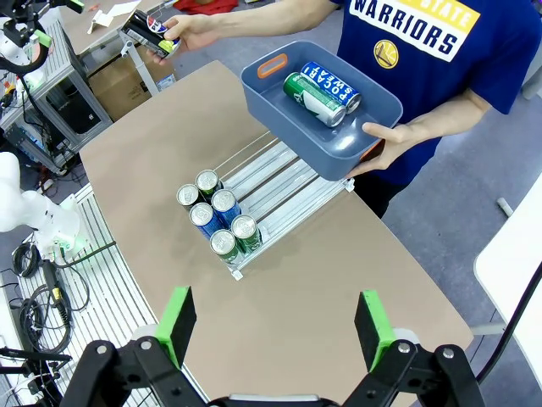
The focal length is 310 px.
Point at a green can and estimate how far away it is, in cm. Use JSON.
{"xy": [328, 110], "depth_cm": 54.3}
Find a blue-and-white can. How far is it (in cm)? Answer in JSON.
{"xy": [320, 76], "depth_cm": 57.0}
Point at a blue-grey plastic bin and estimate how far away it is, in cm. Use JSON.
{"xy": [264, 74], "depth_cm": 58.5}
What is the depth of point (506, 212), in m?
1.591
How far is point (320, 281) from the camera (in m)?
0.697
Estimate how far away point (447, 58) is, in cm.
45.9
